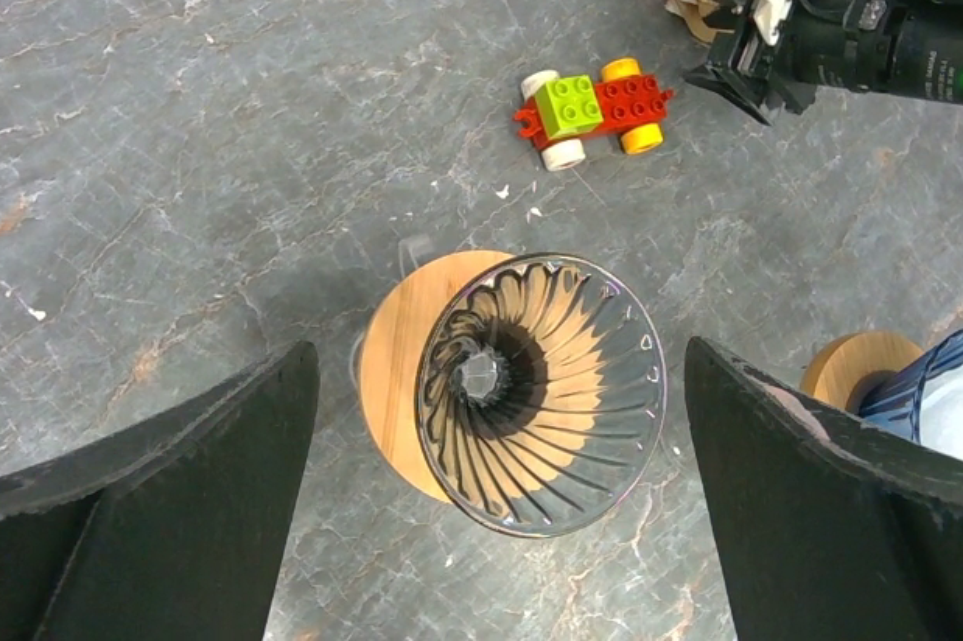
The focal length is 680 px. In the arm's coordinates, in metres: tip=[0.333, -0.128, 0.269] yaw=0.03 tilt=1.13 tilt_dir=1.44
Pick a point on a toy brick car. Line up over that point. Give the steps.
Toy brick car: at (571, 111)
Spot straight below the gripper: (382, 389)
Error right in the image ≈ 0.115 m
Error up in the image ≈ 0.173 m
Image right, in the arm's axes = (cos(yaw), sin(yaw)) = (cos(0.03), sin(0.03)) = (1.000, 0.030)
Image up, in the arm's axes = (-sin(yaw), cos(yaw)) = (-0.030, 1.000)
Move = error right * image right + error up * image up = 0.115 * (1.000, 0.030) + 0.173 * (-0.030, 1.000) = (0.110, 0.176) m
Goal = tip + move = (0.333, -0.128) + (0.110, 0.176) = (0.443, 0.048) m
Length of the move = sqrt(0.110^2 + 0.176^2) = 0.208 m
Lined up before moving (within 0.02 m)? 0.208 >= 0.02, so no
